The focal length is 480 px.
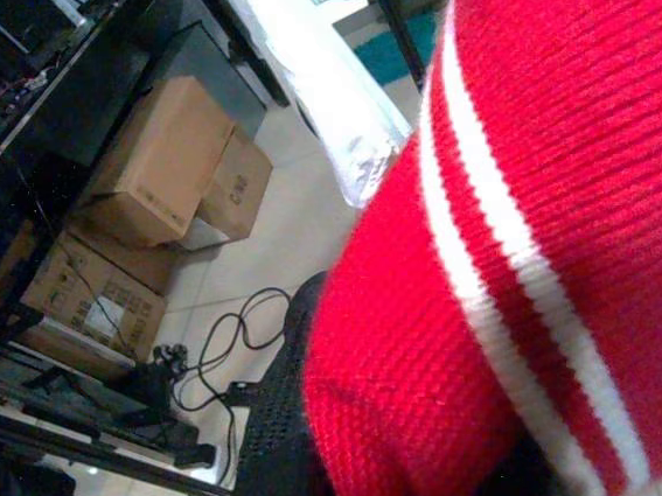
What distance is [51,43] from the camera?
956mm

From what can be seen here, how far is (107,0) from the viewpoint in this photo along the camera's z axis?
1055 mm

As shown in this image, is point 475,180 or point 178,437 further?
point 178,437

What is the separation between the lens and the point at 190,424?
1017 millimetres

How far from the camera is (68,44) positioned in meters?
0.99

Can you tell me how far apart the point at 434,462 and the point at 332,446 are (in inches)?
0.53

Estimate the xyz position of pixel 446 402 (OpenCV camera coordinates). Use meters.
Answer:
(0.013, 0.018, 0.055)

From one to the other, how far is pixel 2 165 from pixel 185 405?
1.989ft

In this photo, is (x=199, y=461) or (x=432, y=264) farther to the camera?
(x=199, y=461)

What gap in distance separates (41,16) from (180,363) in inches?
30.73

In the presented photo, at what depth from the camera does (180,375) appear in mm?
1097

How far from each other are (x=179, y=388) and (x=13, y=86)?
0.71m

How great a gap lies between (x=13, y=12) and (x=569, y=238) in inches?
46.07

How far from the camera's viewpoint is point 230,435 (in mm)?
959

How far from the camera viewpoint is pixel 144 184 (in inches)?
40.85

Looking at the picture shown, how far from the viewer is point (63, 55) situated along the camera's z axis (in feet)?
3.19

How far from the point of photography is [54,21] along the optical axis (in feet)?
3.16

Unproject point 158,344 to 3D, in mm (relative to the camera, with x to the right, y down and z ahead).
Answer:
(-442, 249, 1202)

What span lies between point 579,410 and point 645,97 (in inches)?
1.43

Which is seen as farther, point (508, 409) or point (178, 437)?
point (178, 437)

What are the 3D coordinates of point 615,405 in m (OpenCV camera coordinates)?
(0.034, 0.019, 0.055)
